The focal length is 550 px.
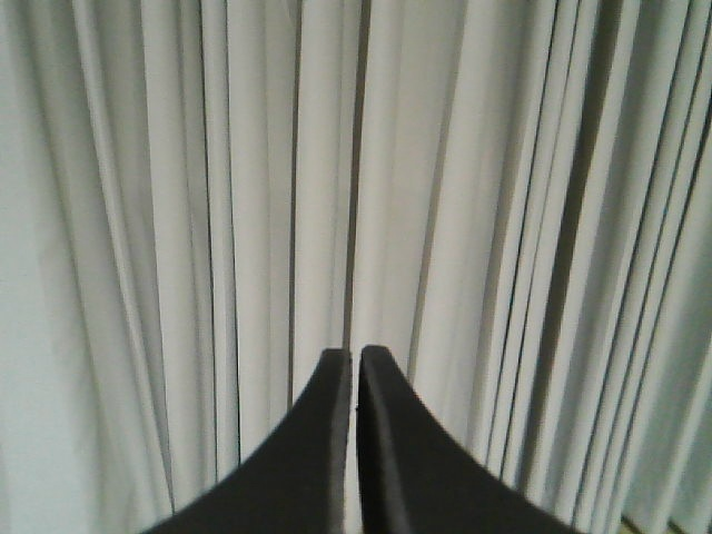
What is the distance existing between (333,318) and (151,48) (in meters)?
0.558

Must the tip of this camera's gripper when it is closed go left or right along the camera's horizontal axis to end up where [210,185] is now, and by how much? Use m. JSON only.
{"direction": "left", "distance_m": 0.242}

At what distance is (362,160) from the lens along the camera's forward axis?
0.939m

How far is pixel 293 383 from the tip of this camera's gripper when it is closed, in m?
0.970

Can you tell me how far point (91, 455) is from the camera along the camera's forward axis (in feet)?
3.072

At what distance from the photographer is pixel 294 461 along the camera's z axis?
74 millimetres

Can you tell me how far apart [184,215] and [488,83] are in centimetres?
56.2

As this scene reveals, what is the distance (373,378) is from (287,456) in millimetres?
27

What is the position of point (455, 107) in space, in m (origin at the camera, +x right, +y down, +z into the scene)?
(0.167, -0.237, 0.924)

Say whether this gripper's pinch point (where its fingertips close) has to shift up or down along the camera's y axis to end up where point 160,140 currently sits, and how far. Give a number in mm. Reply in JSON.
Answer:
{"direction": "up", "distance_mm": 203}

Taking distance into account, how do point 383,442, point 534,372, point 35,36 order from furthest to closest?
point 534,372 > point 35,36 > point 383,442

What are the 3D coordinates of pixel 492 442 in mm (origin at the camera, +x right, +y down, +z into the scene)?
(276, 392, 1122)

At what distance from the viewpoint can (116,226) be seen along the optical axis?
0.909 m

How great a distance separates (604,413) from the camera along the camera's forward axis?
113.9cm

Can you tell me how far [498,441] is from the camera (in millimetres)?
1118

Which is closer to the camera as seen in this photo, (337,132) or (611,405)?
(337,132)

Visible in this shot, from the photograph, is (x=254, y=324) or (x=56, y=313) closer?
(x=56, y=313)

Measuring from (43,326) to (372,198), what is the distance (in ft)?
1.850

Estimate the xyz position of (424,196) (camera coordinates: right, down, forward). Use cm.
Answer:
(12.6, -9.7, 101.1)

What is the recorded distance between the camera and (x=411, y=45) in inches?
36.94

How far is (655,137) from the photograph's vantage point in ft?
3.128

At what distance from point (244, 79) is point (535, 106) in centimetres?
47.9

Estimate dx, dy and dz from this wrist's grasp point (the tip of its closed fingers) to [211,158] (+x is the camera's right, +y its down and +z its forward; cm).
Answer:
(-23.5, -17.8, 78.0)

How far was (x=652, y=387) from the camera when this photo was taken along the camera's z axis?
3.719 ft

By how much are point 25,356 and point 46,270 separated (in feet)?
0.490

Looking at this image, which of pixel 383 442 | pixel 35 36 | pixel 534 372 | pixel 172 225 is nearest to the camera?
pixel 383 442

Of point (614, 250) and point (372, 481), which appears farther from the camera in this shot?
point (614, 250)
